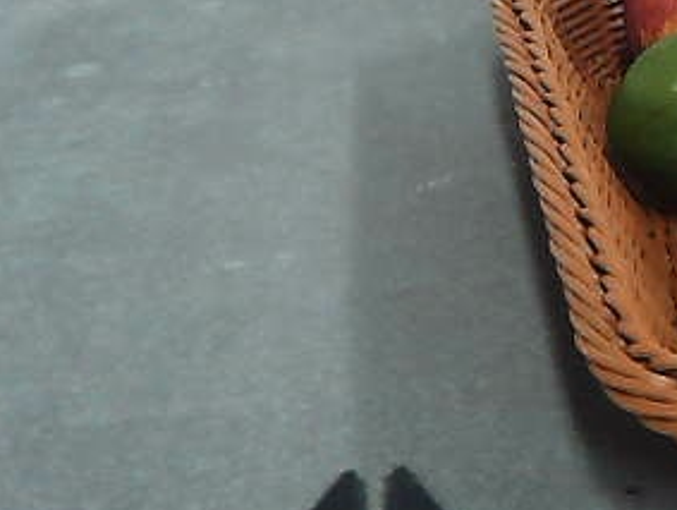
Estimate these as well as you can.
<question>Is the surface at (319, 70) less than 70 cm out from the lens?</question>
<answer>yes</answer>
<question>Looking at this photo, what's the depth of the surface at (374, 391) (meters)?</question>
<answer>roughly 0.310 m</answer>
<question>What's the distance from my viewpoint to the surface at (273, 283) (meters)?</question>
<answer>roughly 0.360 m</answer>
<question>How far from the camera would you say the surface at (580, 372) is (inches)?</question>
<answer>roughly 11.9 in</answer>
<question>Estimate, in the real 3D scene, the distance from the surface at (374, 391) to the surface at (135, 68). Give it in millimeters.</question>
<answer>roughly 277 mm</answer>
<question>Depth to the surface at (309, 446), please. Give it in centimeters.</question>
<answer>roughly 29.5 cm</answer>
